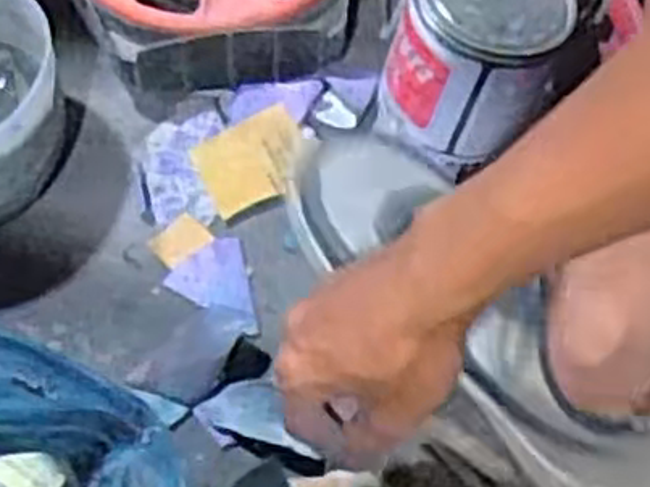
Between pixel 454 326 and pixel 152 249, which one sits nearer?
pixel 454 326

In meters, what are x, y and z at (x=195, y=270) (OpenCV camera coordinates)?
(-0.082, 0.017, 0.715)

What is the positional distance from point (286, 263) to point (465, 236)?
30.5 centimetres

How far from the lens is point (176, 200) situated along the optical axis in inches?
28.90

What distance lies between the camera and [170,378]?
672 mm

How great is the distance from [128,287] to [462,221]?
13.17 inches

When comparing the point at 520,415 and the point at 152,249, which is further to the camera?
the point at 152,249

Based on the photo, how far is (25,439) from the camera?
0.436m

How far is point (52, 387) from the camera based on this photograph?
0.520 m

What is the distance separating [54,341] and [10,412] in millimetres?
249

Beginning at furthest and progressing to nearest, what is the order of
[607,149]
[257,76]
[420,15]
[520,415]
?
[257,76] > [420,15] > [520,415] > [607,149]

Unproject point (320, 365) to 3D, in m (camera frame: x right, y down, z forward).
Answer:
(-0.002, 0.054, 0.499)

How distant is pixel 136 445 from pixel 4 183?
268 mm

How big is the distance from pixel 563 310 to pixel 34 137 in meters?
0.332

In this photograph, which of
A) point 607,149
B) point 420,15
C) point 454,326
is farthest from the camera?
point 420,15

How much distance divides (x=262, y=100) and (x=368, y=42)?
0.405 feet

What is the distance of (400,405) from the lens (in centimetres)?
49.0

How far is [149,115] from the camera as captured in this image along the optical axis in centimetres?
76.8

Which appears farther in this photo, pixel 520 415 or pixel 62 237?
pixel 62 237

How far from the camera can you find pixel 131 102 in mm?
770

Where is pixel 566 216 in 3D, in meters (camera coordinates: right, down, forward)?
(0.086, -0.010, 0.395)

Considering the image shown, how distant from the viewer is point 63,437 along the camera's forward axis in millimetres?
444

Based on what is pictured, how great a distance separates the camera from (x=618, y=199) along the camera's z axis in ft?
1.254
